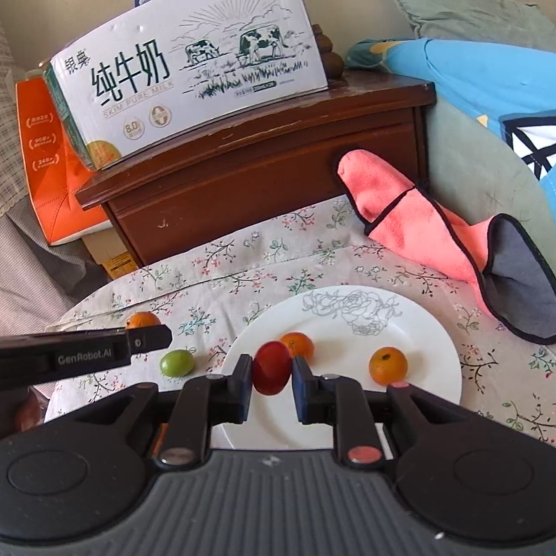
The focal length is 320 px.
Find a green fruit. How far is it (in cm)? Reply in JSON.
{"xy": [176, 362], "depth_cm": 30.6}
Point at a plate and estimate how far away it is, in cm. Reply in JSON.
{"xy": [437, 342], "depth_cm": 25.1}
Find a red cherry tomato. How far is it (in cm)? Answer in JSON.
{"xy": [271, 368], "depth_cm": 13.2}
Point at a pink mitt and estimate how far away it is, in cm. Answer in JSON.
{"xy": [424, 227], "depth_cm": 34.9}
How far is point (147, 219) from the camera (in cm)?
42.2
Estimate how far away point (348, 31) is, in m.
0.55
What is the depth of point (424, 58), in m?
0.30
